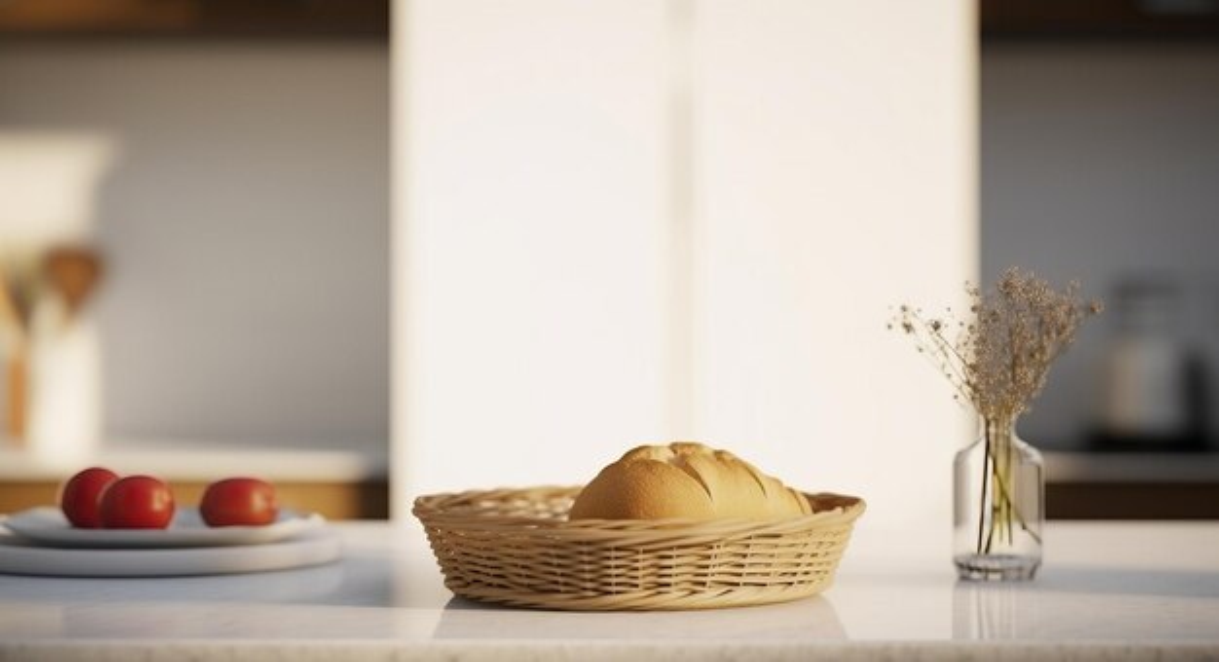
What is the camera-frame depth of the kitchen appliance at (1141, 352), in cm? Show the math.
Edge pixels: (1149, 276), (1149, 450)
True span parallel to the image plane ≈ 26.9 cm
Span in the image = 450 - 276 = 174 px
Focal length ≈ 2510 px
Distance from the camera = focal length × true span / span in the image = 2510 × 26.9 / 174 = 388.0 cm
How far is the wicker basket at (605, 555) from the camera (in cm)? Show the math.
Edge pixels: (412, 513), (864, 513)
True span parallel to the image plane ≈ 30.9 cm
Span in the image = 864 - 412 = 452 px
Distance from the camera = focal length × true span / span in the image = 2510 × 30.9 / 452 = 171.6 cm
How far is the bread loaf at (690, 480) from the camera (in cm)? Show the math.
Edge pixels: (569, 509), (813, 507)
True span parallel to the image plane ≈ 17.2 cm
Span in the image = √((813 - 569)² + (509 - 507)²) = 244 px
Distance from the camera = focal length × true span / span in the image = 2510 × 17.2 / 244 = 176.9 cm
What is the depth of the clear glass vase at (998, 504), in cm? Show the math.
Edge pixels: (994, 428), (994, 581)
True span parallel to the image plane ≈ 11.6 cm
Span in the image = 581 - 428 = 153 px
Distance from the camera = focal length × true span / span in the image = 2510 × 11.6 / 153 = 190.3 cm
